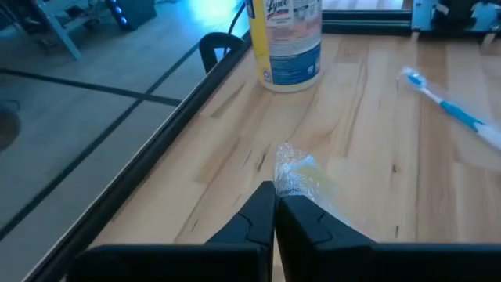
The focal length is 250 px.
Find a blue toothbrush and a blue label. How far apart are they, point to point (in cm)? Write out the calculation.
Blue toothbrush: pixel (486, 131), depth ≈ 29.4 cm
Blue label: pixel (294, 69), depth ≈ 38.1 cm
Difference across the image ≈ 23.3 cm
Depth difference = 38.1 − 29.4 = 8.7 cm
Total distance = √(difference across the image² + depth difference²) = √(23.3² + 8.7²) = 24.9 cm
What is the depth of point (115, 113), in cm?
198.0
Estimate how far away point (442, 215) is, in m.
0.247
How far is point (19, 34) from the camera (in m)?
3.419
